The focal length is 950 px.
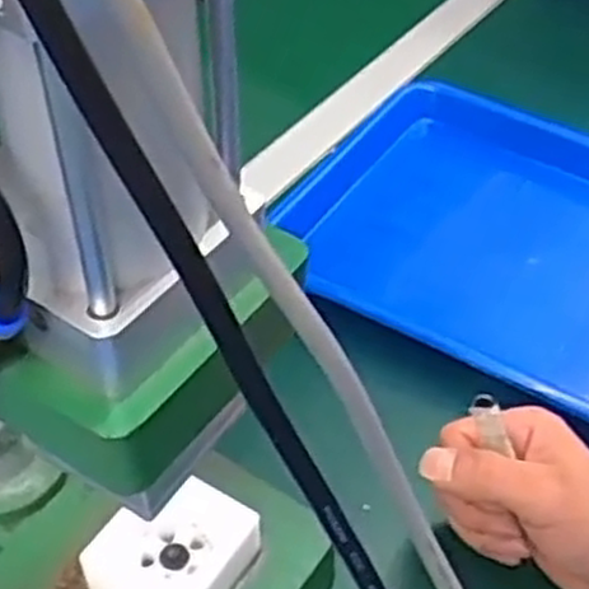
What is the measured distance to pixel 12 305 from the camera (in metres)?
0.252

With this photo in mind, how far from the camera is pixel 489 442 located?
1.479 ft

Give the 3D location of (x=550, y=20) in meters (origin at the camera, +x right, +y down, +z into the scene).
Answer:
(0.251, -0.268, 0.917)

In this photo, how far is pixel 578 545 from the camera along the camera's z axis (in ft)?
1.403

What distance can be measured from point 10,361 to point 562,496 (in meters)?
0.253

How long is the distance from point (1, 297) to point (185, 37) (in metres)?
0.081

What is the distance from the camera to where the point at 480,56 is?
2.864 feet

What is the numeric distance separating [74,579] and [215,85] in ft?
0.912

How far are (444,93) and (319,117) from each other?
101mm

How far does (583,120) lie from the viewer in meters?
0.883

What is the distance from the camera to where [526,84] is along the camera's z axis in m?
0.886

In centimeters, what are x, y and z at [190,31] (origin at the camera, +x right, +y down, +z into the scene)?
(-2.6, -6.6, 24.2)

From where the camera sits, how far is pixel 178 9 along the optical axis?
237 millimetres

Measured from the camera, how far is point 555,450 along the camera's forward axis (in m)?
0.452

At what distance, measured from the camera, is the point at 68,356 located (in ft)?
0.919

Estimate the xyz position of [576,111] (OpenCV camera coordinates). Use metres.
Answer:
(0.268, -0.174, 0.886)
